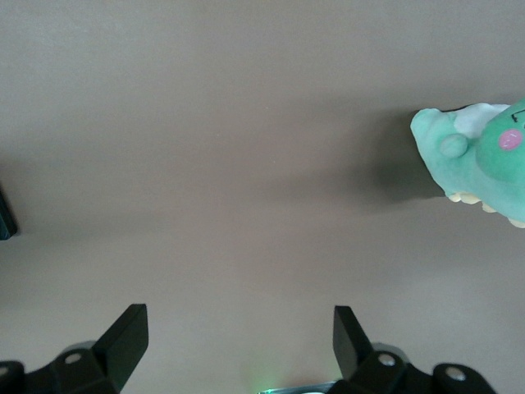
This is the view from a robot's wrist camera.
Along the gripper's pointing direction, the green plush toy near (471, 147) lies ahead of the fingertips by 16 cm.
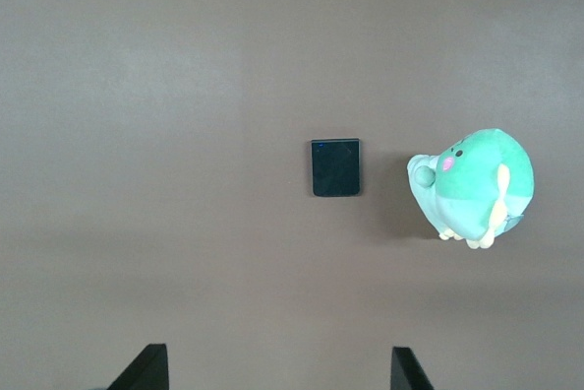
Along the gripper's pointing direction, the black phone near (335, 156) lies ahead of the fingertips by 42 cm.
